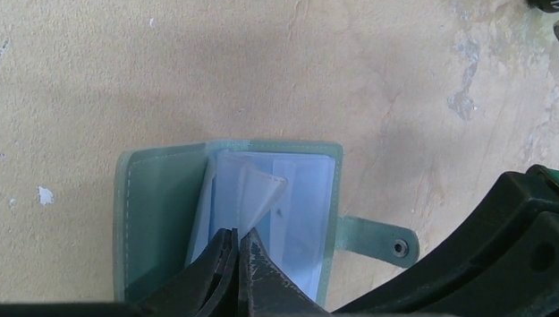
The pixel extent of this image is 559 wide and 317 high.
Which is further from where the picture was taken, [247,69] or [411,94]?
[411,94]

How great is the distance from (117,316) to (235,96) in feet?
0.520

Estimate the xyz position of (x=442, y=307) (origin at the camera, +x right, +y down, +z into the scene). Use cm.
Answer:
(4.9, 4.5, 11.6)

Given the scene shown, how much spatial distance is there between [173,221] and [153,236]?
0.011 meters

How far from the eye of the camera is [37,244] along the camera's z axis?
0.469 ft

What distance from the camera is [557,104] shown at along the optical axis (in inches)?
14.60

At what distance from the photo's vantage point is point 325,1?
0.677 ft

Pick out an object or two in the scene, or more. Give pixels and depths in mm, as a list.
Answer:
- card holder (154, 213): 166 mm

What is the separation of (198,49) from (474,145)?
0.757ft

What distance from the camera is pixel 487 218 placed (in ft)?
0.405

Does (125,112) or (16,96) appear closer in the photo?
(16,96)

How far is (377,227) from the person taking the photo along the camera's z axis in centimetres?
21.1

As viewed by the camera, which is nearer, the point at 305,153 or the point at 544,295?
the point at 544,295

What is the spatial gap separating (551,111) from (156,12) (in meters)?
0.366

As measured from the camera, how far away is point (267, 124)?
195 millimetres

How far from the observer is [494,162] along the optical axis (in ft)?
1.058

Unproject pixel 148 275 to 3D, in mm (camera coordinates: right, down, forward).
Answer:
(-58, 52, 166)

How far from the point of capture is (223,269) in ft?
0.316
